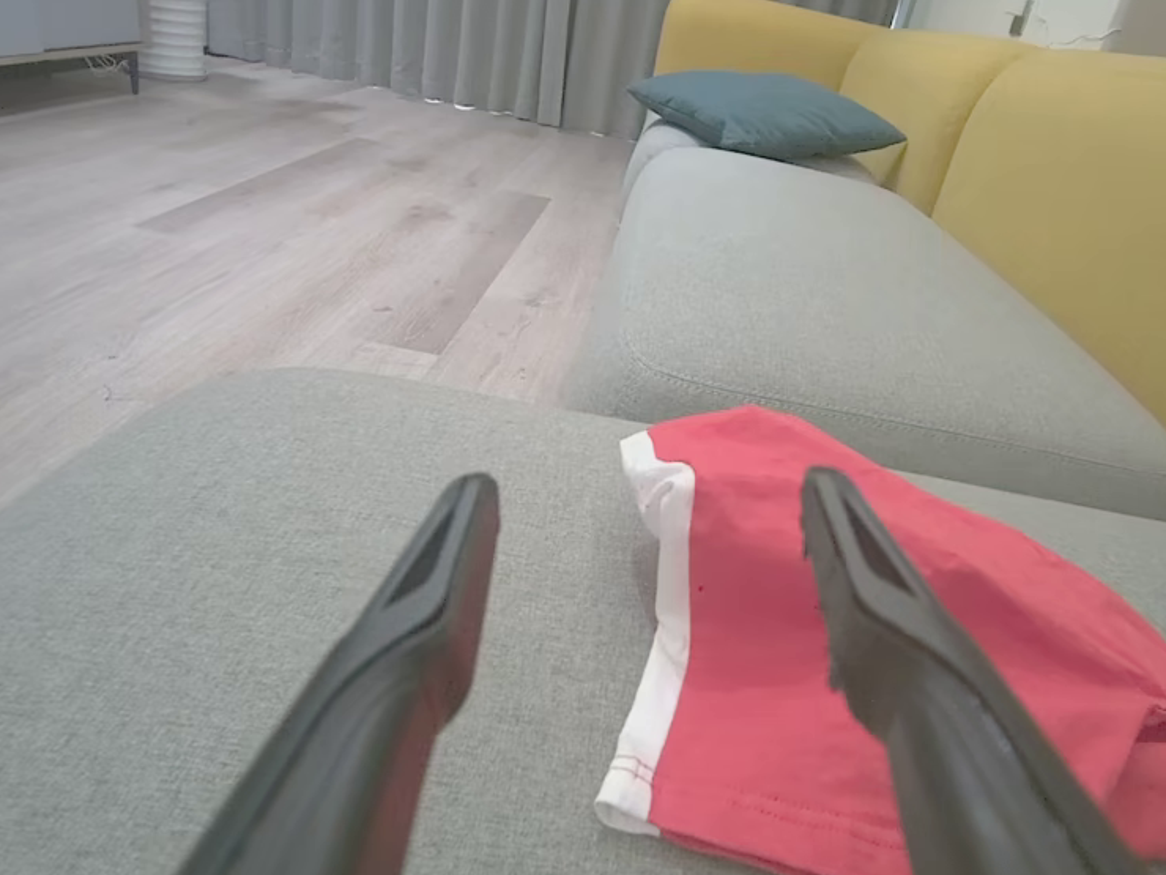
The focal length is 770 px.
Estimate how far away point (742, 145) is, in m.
1.574
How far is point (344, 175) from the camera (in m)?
2.139
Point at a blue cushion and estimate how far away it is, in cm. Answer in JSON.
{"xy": [774, 115], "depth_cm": 161.3}
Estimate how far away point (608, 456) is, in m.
0.424
